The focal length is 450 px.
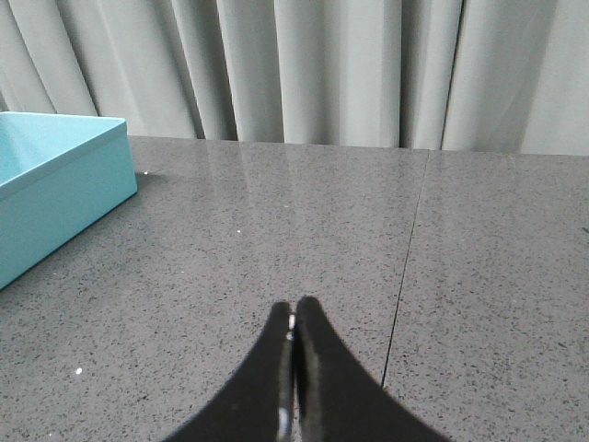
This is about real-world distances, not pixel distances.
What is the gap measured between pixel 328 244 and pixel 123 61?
1.646 feet

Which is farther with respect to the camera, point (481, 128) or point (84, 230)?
point (481, 128)

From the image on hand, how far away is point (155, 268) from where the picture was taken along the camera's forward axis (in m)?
0.471

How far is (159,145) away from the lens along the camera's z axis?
30.52 inches

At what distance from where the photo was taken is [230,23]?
680 mm

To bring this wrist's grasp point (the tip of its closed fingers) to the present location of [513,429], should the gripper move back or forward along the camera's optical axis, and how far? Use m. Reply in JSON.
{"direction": "forward", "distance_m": 0.174}

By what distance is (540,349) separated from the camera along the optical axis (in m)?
0.343

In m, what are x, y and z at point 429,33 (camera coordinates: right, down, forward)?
(0.180, -0.232, 0.598)

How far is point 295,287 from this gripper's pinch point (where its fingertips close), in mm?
312

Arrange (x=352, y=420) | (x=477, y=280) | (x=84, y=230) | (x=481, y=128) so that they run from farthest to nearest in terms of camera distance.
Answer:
(x=481, y=128) → (x=84, y=230) → (x=477, y=280) → (x=352, y=420)

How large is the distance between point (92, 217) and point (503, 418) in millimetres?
474

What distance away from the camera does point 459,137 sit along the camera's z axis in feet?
2.133

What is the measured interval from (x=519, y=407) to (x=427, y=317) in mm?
96

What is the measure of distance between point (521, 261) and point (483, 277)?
47 mm

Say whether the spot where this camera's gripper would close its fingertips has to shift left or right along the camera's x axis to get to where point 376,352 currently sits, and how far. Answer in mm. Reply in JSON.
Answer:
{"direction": "right", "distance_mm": 63}

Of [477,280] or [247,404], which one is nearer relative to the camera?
[247,404]

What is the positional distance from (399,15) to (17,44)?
66.7 cm

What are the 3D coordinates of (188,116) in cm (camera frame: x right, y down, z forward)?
(-18.0, -16.3, 78.9)

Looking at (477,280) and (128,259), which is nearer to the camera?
(477,280)

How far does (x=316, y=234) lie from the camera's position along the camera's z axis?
0.501 m

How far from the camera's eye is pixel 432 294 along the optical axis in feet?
1.324

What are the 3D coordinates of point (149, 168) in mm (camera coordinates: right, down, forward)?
(-217, -65, 694)

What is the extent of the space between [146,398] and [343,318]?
0.166m

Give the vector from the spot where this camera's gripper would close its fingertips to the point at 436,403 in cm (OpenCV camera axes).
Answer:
(9.6, 9.9, 19.4)

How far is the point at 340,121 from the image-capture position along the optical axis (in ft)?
2.338

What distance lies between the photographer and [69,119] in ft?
2.030

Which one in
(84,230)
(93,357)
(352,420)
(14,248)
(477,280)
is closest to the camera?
(352,420)
